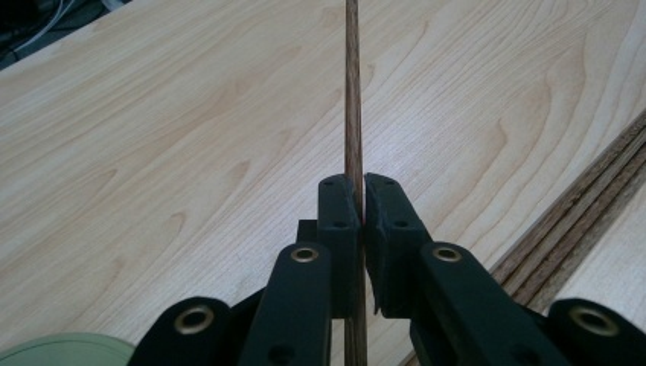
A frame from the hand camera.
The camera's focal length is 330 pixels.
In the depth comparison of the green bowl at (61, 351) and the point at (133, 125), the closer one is the green bowl at (61, 351).
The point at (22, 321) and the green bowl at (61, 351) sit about four centimetres from each other.
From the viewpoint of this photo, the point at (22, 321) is eighteen centimetres away.
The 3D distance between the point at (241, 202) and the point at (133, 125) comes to eleven centimetres.
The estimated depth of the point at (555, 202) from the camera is eighteen centimetres.
